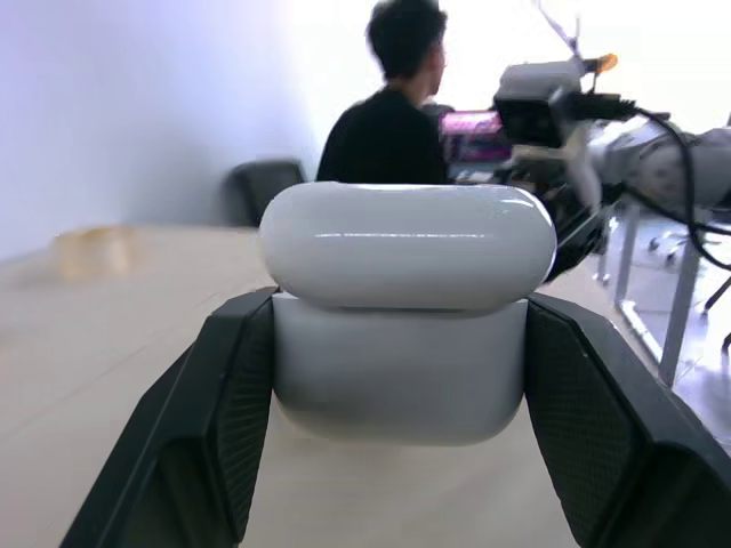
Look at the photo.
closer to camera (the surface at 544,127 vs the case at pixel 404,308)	the case at pixel 404,308
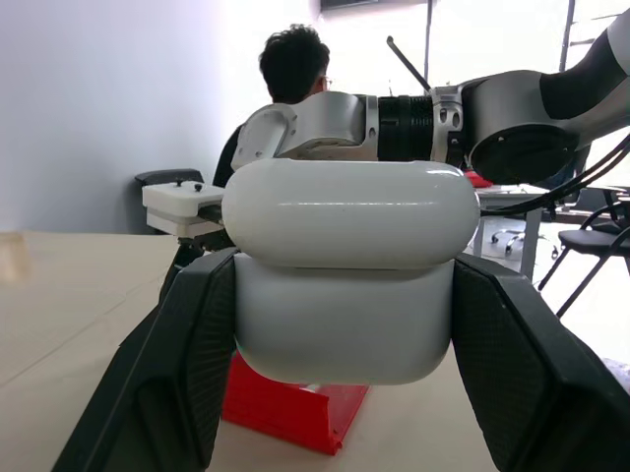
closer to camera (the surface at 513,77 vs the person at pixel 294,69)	the surface at 513,77
